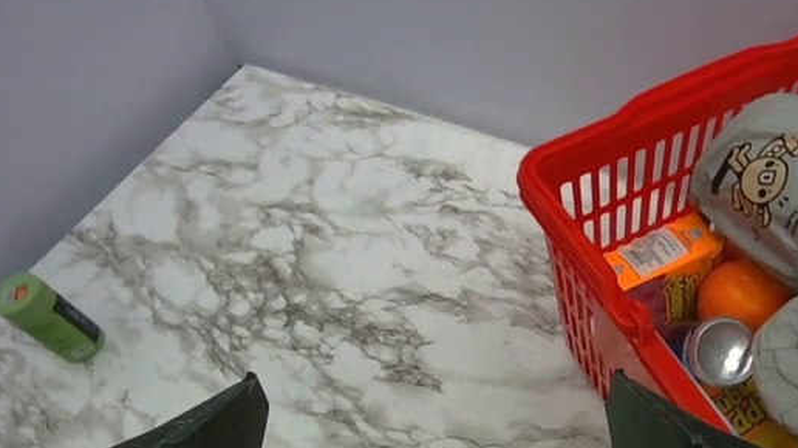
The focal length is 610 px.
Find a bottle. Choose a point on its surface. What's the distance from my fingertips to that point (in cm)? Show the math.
Where the fingertips would meet: pixel (434, 395), depth ≈ 14.9 cm
Bottle: pixel (23, 297), depth ≈ 58.6 cm
Ahead = object depth - fingertip depth = 58.6 - 14.9 = 43.7 cm
Right of the fingertips ≈ -41.9 cm
Down from the fingertips ≈ -3.7 cm
Total distance = √(ahead² + right² + down²) = √(43.7² + (-41.9)² + (-3.7)²) = 60.7 cm
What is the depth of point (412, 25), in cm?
71.1
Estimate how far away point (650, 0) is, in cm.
54.0
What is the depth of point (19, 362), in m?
0.68
